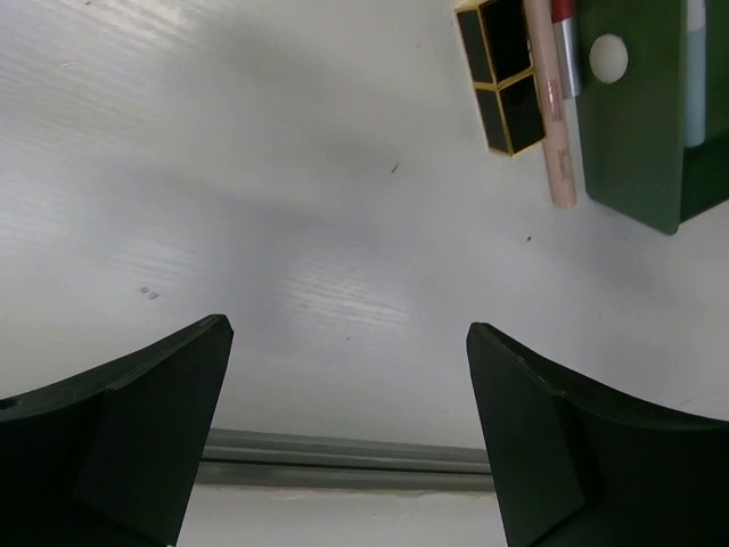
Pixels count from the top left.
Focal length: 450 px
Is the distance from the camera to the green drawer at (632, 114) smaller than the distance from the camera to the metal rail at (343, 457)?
yes
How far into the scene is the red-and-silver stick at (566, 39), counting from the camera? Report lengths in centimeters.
22.4 centimeters
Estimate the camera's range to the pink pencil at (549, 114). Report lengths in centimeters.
24.1 centimeters
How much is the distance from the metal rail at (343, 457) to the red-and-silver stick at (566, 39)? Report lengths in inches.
11.6 inches
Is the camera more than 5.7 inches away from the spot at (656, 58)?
yes
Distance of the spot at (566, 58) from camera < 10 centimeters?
no
